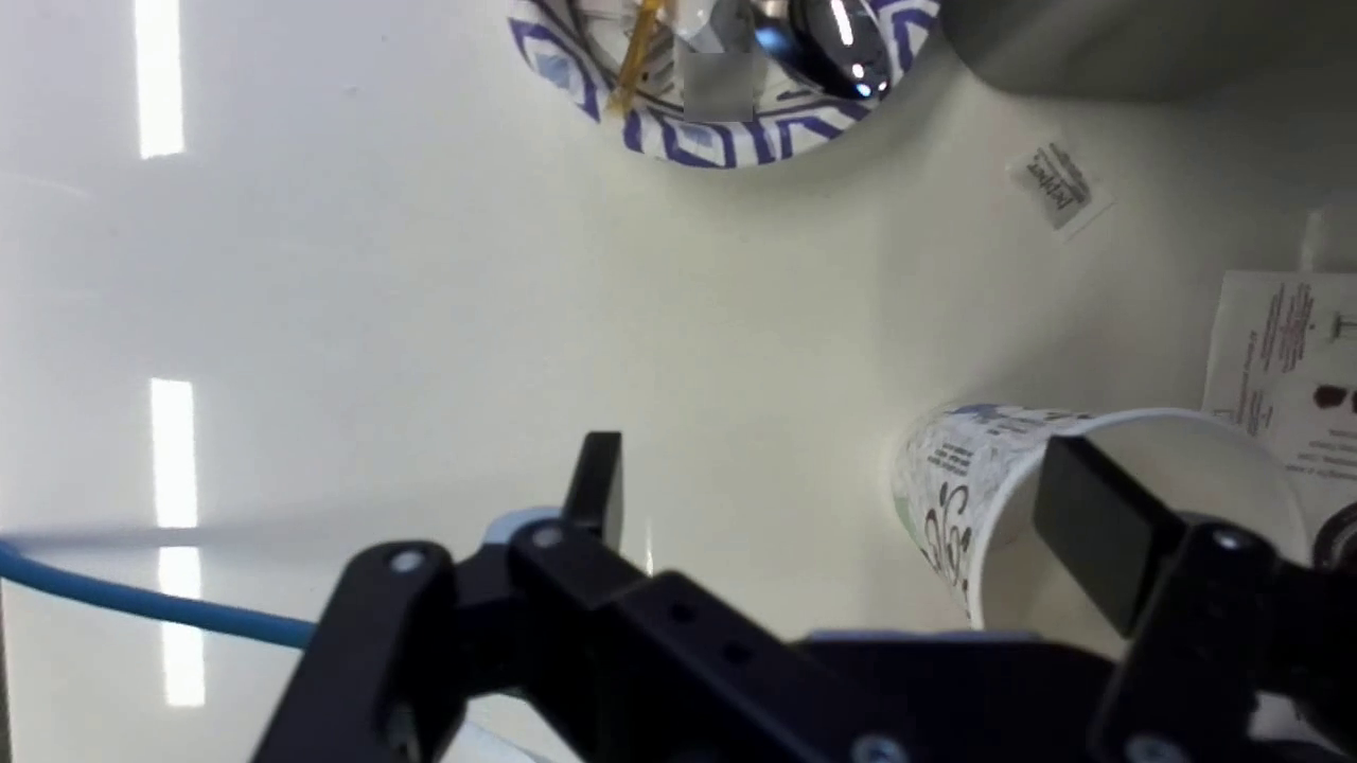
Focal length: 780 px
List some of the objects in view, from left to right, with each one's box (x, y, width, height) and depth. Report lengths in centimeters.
- patterned paper bowl: [509, 0, 429, 168], 25.6 cm
- white paper cup: [892, 404, 415, 253], 22.2 cm

